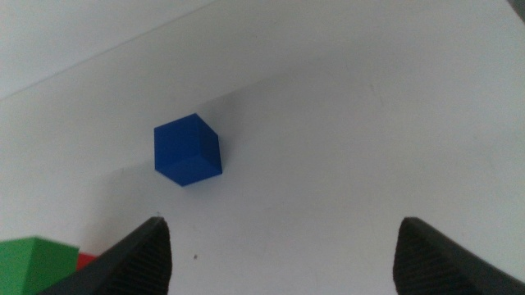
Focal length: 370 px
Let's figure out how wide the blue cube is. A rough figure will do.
3 inches
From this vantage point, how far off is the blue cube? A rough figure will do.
15 inches
